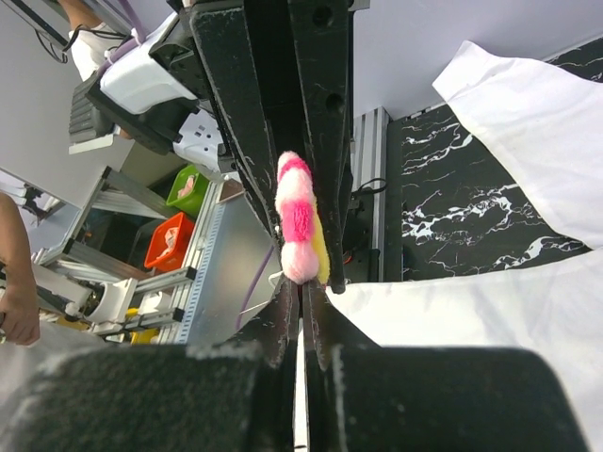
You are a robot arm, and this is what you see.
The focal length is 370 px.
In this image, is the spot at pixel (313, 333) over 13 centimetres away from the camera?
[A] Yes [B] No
B

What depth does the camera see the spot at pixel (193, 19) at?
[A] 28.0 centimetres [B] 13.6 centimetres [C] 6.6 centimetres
B

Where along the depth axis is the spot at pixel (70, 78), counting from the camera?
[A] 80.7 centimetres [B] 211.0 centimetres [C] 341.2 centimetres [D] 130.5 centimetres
B

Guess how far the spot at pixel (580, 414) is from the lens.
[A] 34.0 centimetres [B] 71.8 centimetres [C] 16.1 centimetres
A

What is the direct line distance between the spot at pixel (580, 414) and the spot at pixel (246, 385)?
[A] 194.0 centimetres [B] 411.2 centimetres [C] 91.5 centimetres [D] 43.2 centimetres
D

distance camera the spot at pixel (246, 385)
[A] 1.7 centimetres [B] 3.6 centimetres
B

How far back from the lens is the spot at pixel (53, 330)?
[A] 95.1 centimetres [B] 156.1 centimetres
A

